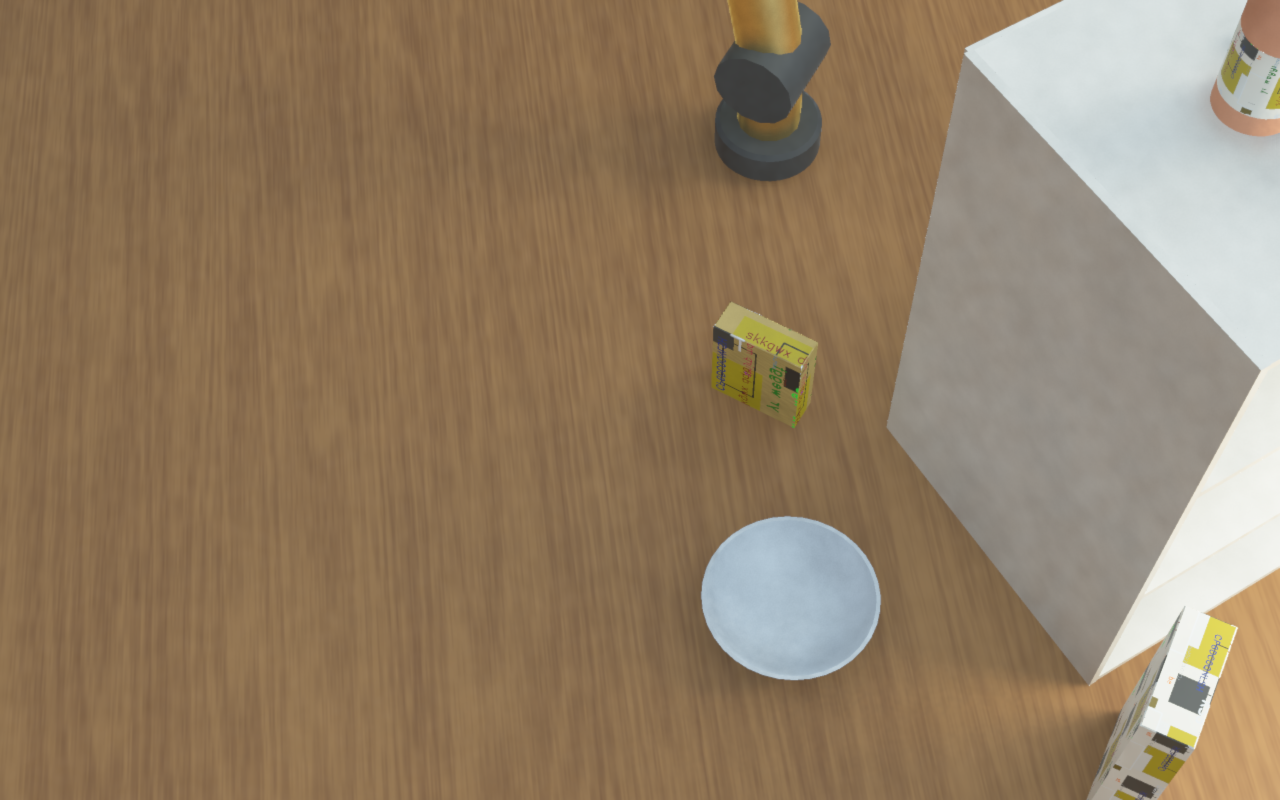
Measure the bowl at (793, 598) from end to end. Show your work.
True size: about 13.3 cm
Opposite edges: (702, 598), (879, 598)
Size in pixels = 879 - 702 = 177 px
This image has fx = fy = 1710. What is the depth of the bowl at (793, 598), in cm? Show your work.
Depth = focal length * true size / size in pixels = 1710 * 13.3 / 177 = 128.5 cm
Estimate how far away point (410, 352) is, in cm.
143.8
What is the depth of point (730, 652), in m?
1.254
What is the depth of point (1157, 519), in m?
1.068
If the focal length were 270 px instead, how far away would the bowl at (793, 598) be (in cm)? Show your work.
Depth = focal length * true size / size in pixels = 270 * 13.3 / 177 = 20.3 cm
